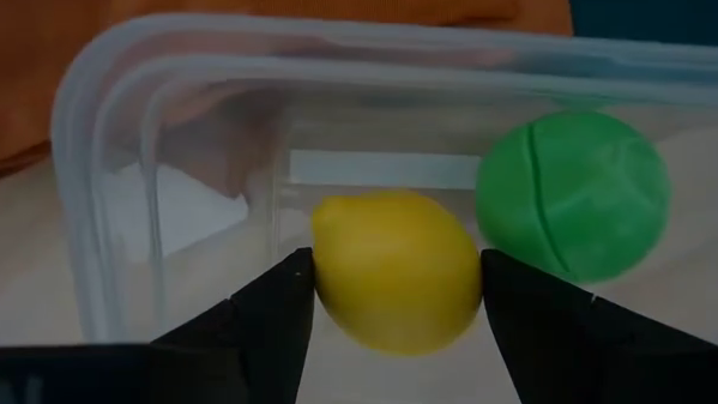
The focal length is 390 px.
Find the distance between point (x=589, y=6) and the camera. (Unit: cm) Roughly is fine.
approx. 12 centimetres

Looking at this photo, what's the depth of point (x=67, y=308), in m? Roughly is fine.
approx. 0.16 metres

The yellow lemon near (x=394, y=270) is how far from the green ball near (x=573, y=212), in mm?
approx. 49 millimetres

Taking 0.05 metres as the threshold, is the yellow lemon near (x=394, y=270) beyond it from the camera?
yes

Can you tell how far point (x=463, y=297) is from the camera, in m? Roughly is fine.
approx. 0.10 metres

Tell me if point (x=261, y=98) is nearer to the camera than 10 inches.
yes

